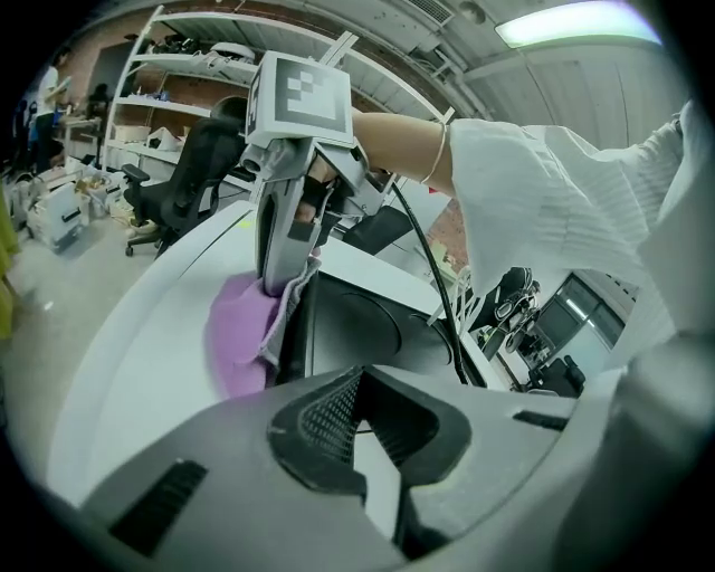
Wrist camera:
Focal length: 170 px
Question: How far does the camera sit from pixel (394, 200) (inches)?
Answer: I'd say 57.4 in.

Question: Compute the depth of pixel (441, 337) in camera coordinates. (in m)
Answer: 0.243 m, roughly.

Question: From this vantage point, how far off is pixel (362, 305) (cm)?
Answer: 19.7 cm from the camera.

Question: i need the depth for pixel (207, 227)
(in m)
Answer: 0.242 m, roughly.

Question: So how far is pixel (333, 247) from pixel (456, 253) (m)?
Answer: Estimated: 3.046 m.

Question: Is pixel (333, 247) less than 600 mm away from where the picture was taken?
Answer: Yes.

